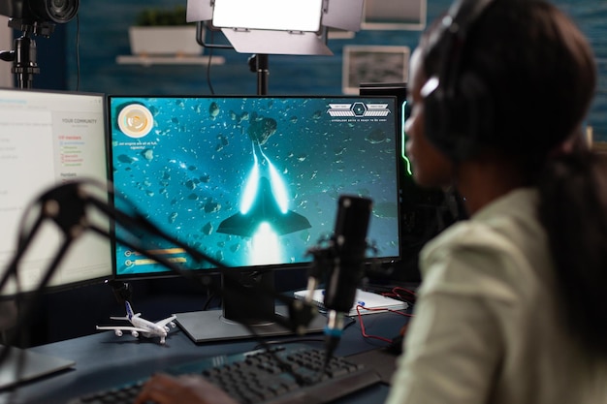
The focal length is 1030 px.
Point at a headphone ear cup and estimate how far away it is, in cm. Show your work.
Position in the image: (459, 117)
Opposite edges: (447, 156), (471, 74)
Size in the image = √((471 - 447)² + (156 - 74)²) = 85 px
Actual size ≈ 11.1 cm
Distance = focal length × actual size / size in the image = 1030 × 11.1 / 85 = 134.5 cm
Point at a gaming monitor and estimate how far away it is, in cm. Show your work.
Position in the image: (250, 176)
Opposite edges: (113, 182), (396, 170)
Size in the image = √((396 - 113)² + (182 - 170)²) = 283 px
Actual size ≈ 52.1 cm
Distance = focal length × actual size / size in the image = 1030 × 52.1 / 283 = 189.6 cm
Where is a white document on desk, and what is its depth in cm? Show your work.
Position in the image: (359, 300)
Opposite edges: (294, 295), (407, 306)
Size in the image = √((407 - 294)² + (306 - 295)²) = 114 px
Actual size ≈ 23.5 cm
Distance = focal length × actual size / size in the image = 1030 × 23.5 / 114 = 212.3 cm
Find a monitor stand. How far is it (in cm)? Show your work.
Position in the image: (241, 310)
Opposite edges: (175, 320), (323, 316)
Size in the image = √((323 - 175)² + (320 - 316)²) = 148 px
Actual size ≈ 27.1 cm
Distance = focal length × actual size / size in the image = 1030 × 27.1 / 148 = 188.6 cm
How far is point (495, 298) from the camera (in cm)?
124.7
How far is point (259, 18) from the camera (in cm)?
234.8
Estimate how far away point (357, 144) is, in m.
1.996
